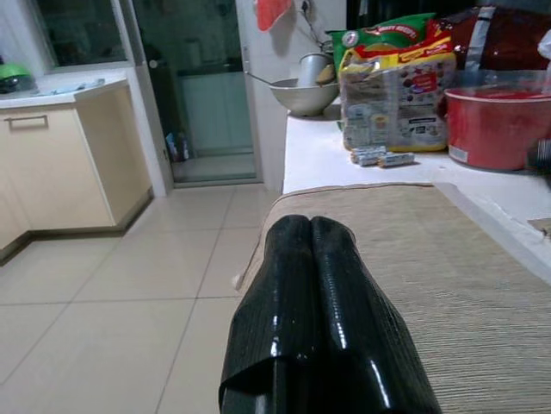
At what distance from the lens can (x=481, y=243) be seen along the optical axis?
28.1 cm

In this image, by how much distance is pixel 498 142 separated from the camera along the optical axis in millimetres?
394

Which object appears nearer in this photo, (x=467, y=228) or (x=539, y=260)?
(x=539, y=260)

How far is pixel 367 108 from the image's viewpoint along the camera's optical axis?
18.99 inches

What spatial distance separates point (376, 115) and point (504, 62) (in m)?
0.178

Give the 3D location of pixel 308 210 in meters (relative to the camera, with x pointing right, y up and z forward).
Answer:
(0.030, -0.003, 0.354)

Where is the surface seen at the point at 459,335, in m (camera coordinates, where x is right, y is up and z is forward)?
(0.104, -0.074, 0.200)

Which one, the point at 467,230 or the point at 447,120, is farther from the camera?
the point at 447,120

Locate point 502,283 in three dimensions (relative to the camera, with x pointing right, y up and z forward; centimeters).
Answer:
(15.3, -5.2, 23.7)

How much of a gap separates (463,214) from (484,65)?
0.887 ft

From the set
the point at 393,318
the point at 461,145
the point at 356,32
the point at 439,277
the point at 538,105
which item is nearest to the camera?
the point at 393,318

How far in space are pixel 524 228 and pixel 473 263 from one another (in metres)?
0.083

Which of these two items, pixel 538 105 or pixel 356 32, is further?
pixel 356 32

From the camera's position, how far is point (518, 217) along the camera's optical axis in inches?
12.41

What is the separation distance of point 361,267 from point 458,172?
0.402 metres

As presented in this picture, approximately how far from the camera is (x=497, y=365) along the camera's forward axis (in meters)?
0.181

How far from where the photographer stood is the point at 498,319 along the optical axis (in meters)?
0.209

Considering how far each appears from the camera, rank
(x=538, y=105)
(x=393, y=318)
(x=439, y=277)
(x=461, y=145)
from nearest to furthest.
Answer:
(x=393, y=318), (x=439, y=277), (x=538, y=105), (x=461, y=145)

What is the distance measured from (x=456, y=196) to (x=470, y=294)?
16.0 cm

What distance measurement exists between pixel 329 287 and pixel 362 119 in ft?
1.509

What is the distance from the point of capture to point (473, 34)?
1.533ft

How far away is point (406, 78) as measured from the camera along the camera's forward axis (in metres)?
0.452

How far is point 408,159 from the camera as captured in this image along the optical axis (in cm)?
45.4
